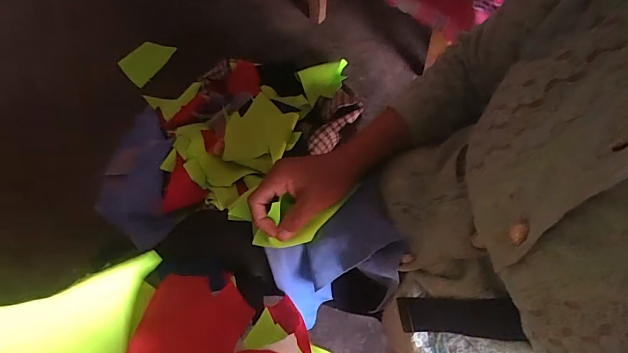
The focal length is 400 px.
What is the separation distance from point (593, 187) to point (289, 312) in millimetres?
307

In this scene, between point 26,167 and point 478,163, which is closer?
point 478,163

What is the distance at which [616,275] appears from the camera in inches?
8.37

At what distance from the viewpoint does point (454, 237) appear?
338 mm

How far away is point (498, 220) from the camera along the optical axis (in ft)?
0.919

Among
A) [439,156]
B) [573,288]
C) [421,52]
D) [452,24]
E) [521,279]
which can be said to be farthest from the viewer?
[421,52]

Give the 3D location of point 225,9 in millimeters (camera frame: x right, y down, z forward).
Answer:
(-279, -526, 1242)

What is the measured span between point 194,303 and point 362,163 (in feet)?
0.706

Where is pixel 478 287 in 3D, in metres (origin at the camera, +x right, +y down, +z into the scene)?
(0.132, 0.089, 0.321)

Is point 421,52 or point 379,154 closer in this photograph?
point 379,154

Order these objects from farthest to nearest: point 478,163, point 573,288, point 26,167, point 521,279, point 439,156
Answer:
point 26,167, point 439,156, point 478,163, point 521,279, point 573,288

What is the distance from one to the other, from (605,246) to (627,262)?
12 mm

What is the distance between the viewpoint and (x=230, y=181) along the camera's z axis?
87.1 cm

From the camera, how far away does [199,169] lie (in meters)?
0.844

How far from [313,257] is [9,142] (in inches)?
46.22

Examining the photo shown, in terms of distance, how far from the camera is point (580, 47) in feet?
0.779

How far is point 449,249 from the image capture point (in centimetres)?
33.7

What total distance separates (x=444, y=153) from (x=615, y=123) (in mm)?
224

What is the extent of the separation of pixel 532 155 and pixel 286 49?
0.933 m

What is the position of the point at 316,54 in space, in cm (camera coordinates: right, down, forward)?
(0.6, -33.8, 109.7)

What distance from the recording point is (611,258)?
0.701 ft

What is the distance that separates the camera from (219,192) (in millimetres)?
836

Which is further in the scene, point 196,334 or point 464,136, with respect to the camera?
point 464,136
